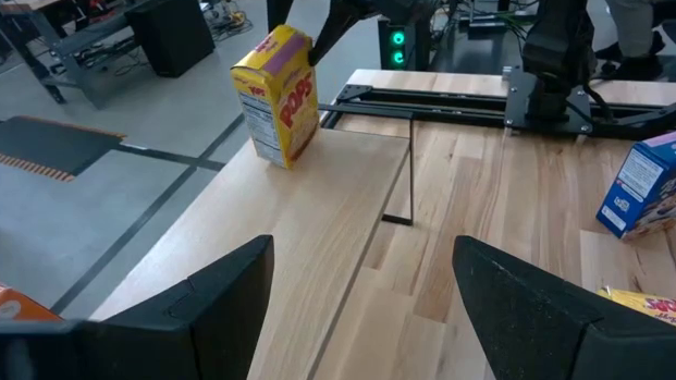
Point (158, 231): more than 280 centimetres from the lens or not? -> No.
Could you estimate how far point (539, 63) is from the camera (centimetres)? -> 50.6 centimetres.
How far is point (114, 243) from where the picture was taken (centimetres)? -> 176.2 centimetres.
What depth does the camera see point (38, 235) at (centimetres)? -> 190.4 centimetres.
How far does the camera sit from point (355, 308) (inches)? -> 16.5 inches.
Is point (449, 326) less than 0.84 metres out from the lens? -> Yes.
